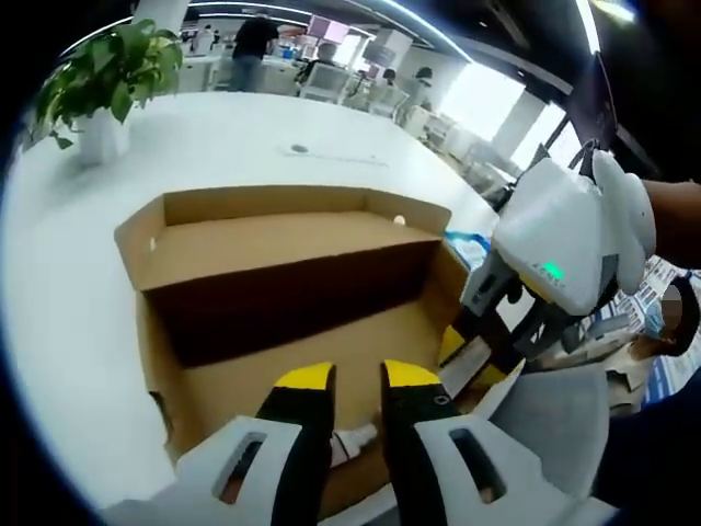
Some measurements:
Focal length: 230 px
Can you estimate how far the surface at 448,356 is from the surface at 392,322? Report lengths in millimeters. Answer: Just about 91 millimeters.
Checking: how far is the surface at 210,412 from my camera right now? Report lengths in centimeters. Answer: That's 12.8 centimeters.
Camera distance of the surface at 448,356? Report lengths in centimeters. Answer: Its depth is about 18.1 centimeters.
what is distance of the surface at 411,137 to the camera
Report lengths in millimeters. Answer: It's 1002 millimeters away.
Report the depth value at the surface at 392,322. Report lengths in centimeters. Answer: The camera is 26.2 centimeters from the surface at 392,322.
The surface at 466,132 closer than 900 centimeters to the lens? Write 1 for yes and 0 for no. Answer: 1
